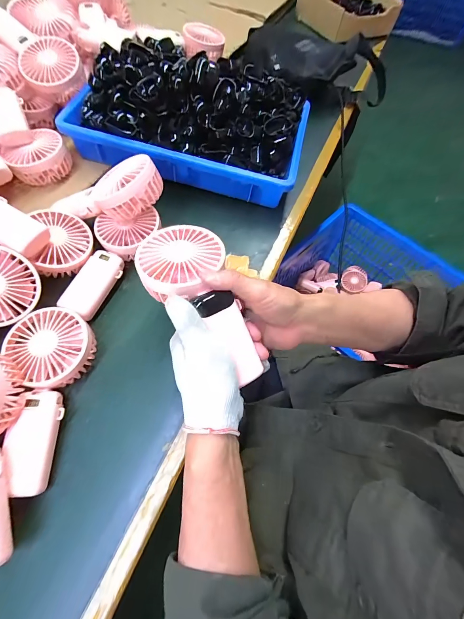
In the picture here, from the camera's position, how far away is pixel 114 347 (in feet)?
1.142

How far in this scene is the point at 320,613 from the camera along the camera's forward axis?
19.6 cm

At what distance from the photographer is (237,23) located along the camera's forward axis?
0.766m

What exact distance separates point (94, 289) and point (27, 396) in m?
0.139

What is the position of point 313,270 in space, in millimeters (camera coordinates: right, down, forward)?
(332, -159, 1137)

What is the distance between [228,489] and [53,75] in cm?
59.9

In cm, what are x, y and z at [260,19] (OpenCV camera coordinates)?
(7.5, -76.9, 73.9)

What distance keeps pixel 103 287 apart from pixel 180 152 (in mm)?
227

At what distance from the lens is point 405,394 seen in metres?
0.259

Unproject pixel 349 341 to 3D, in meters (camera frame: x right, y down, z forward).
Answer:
(0.133, 0.036, 0.314)

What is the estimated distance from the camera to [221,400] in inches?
8.77

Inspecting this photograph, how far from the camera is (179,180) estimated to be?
0.454 metres

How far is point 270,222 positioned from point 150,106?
0.835ft

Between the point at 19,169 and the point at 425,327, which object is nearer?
the point at 425,327

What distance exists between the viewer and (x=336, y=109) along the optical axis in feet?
2.058

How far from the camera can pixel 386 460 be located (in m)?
0.235

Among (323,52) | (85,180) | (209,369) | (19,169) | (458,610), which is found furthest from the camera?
(323,52)

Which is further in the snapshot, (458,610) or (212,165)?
(212,165)

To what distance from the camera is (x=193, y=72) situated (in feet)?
1.451

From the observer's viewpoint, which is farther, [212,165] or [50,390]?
[212,165]

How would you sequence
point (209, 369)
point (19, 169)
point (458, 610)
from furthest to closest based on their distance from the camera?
point (19, 169), point (209, 369), point (458, 610)

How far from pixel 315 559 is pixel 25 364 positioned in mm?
325

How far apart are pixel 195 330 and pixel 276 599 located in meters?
0.222
